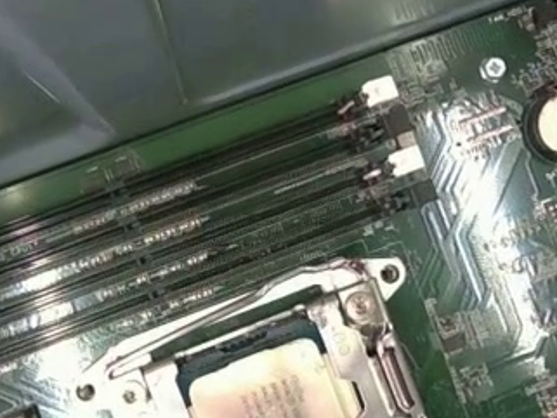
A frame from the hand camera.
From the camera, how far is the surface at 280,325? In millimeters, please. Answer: 197 mm
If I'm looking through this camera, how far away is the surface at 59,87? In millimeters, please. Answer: 143 mm
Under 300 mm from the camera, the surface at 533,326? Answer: yes
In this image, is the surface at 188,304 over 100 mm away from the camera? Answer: yes
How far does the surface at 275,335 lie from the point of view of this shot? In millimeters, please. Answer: 197 mm
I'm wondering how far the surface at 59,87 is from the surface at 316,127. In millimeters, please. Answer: 82 mm
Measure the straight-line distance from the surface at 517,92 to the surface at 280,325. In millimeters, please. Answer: 102 mm
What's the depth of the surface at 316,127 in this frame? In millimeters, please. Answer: 203 mm
